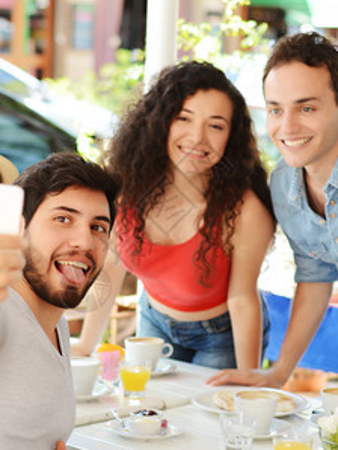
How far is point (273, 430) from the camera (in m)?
2.09
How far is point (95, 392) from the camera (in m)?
2.34
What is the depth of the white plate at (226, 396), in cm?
223.7
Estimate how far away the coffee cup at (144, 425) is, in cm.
199.3
